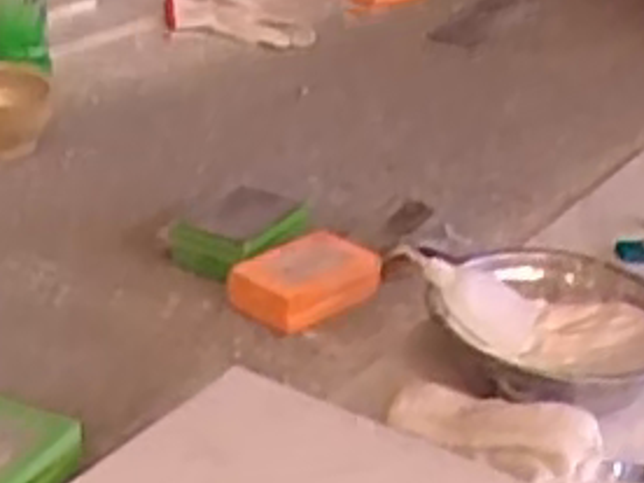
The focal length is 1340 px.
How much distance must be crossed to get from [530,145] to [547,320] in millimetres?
395

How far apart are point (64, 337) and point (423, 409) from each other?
9.55 inches

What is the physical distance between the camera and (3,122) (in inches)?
42.93

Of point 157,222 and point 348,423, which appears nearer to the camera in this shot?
point 348,423

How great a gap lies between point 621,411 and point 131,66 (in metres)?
0.681

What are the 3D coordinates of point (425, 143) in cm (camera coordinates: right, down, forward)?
(9.4, -8.9, 121.4)

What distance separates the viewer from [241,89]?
128.4 cm

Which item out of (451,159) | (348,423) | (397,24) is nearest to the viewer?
(348,423)

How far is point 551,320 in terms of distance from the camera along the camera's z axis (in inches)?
34.07

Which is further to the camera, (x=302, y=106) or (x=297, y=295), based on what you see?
(x=302, y=106)

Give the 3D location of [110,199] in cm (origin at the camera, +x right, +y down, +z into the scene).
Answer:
(-16.4, -3.3, 106.3)

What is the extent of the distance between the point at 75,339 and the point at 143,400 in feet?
0.270

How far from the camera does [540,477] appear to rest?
0.716m

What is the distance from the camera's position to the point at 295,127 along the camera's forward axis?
1213 mm

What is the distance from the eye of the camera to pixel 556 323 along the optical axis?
86.3 centimetres

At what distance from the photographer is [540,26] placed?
63.70 inches

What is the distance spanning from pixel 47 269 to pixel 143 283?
0.222 ft

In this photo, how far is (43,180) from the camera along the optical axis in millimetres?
1080

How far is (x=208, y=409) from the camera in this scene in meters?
0.747

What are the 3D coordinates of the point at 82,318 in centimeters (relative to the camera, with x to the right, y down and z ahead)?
(-15.7, 5.1, 89.6)

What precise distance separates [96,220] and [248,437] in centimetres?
34.1

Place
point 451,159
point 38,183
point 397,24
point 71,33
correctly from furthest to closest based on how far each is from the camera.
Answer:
point 397,24
point 71,33
point 451,159
point 38,183

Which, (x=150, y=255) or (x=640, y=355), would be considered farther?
(x=150, y=255)
